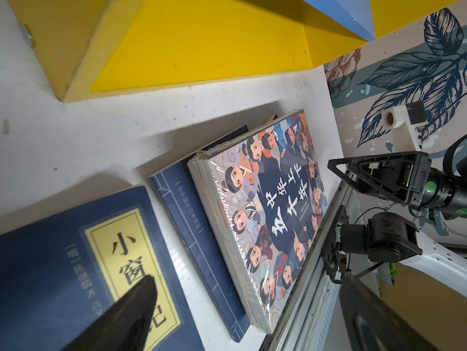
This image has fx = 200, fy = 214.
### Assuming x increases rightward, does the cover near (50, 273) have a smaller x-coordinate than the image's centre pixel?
yes

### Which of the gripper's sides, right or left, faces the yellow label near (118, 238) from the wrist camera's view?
left

